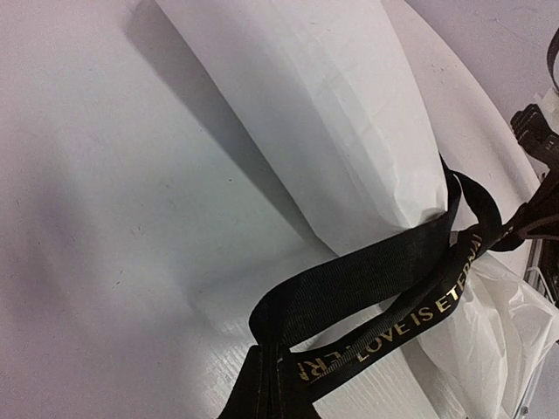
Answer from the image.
- camera depth of point (289, 305) (centimeters): 11.2
- nearer to lens (point (266, 259) / point (376, 263)): point (376, 263)
- proximity winner point (333, 66) vs point (203, 164): point (333, 66)
- spatial distance point (333, 66) to point (482, 291) (centimeters): 16.1
- point (298, 49) distance from lens (centimeters): 11.7
